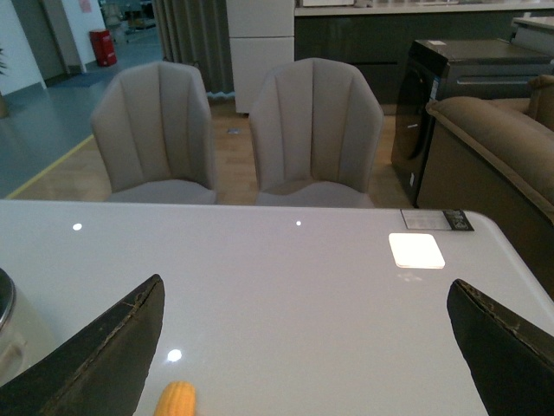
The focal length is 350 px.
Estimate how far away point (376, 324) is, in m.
0.526
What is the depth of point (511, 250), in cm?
66.8
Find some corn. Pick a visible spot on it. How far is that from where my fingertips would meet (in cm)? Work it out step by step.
Where the fingertips would meet: at (304, 289), depth ~ 10.0 cm
Corn: at (177, 399), depth ~ 37.7 cm
Forward = object depth - fingertip depth = 37.7 - 10.0 = 27.7 cm
Right of the fingertips ~ -11.7 cm
Down from the fingertips ~ 18.4 cm
Total distance = sqrt(forward**2 + right**2 + down**2) = sqrt(27.7**2 + (-11.7)**2 + 18.4**2) = 35.3 cm
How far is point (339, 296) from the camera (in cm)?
57.6
